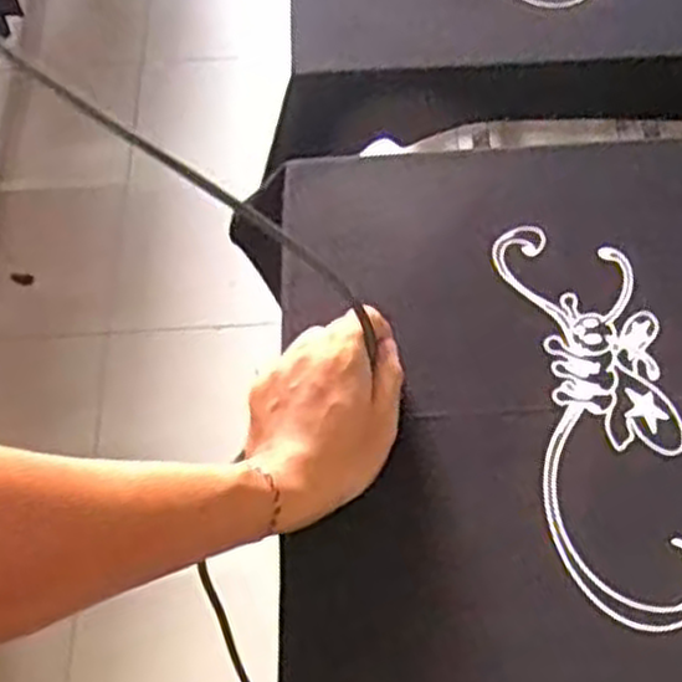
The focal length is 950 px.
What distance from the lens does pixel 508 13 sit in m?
0.758

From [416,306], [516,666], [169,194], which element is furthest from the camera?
[169,194]

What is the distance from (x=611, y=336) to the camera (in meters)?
0.603

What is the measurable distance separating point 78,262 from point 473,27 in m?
1.282

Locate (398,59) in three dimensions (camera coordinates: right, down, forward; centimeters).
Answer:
(4.7, -22.4, 75.3)

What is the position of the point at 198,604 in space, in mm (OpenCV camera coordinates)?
(-208, 392, 1444)

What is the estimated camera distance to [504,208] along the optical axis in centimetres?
66.5

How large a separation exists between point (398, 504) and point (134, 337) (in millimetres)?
1269

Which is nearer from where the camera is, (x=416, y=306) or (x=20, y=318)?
(x=416, y=306)

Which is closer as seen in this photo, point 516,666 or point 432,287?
point 516,666

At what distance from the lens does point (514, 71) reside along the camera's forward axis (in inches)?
29.50

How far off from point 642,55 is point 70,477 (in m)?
0.556

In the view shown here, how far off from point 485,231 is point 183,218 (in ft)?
3.727

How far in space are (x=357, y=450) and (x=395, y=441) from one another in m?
0.031

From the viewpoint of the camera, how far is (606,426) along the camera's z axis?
1.886 ft

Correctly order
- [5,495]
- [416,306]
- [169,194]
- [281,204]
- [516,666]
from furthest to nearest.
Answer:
[169,194]
[281,204]
[416,306]
[516,666]
[5,495]

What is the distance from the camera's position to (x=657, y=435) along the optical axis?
0.568 m

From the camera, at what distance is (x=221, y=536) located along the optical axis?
476mm

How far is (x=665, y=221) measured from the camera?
2.107 feet

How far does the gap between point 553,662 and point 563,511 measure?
3.38 inches

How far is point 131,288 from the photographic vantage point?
180.2cm

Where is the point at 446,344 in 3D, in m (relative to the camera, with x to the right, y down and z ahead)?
(0.070, 0.002, 0.615)

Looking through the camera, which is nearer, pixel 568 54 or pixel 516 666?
pixel 516 666
